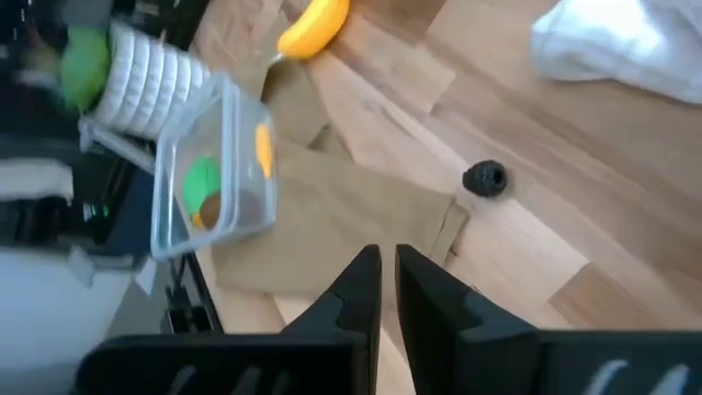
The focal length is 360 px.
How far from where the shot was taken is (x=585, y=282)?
0.188 meters

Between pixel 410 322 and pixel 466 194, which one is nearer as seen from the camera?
pixel 410 322

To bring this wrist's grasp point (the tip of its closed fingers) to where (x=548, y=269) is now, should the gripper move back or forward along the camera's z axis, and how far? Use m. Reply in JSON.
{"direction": "forward", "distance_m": 0.091}

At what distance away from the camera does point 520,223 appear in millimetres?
214

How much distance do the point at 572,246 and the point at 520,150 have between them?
6.3cm

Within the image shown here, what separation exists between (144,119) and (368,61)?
327mm

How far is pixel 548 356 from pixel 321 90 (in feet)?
1.140

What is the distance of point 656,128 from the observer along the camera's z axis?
178 millimetres

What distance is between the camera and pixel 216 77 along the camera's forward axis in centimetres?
34.9

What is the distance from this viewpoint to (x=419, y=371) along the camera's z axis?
0.260 ft

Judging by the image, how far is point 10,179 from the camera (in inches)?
55.45

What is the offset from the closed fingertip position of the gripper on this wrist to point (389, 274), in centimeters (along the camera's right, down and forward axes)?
(1.3, 3.9, 15.8)

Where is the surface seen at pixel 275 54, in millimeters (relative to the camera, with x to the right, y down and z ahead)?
(-92, -161, 395)

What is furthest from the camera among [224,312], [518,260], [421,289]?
[224,312]

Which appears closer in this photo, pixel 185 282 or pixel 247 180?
pixel 247 180

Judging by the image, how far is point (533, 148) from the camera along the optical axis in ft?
0.706

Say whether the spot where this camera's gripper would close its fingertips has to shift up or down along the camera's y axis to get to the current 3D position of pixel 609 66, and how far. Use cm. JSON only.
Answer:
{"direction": "up", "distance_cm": 8.3}

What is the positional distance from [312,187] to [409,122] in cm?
10.9

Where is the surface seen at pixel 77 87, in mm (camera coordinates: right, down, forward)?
(-336, -133, 421)

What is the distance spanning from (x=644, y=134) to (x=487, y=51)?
11.0cm

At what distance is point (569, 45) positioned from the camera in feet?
0.578

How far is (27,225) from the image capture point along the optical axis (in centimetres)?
66.3

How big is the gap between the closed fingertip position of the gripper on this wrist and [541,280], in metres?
0.135

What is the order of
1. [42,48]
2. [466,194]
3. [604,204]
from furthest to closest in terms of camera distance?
[42,48], [466,194], [604,204]

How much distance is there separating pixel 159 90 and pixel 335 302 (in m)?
0.490

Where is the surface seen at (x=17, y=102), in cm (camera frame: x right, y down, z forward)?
(-48.2, -13.5, 49.8)

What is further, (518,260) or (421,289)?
(518,260)
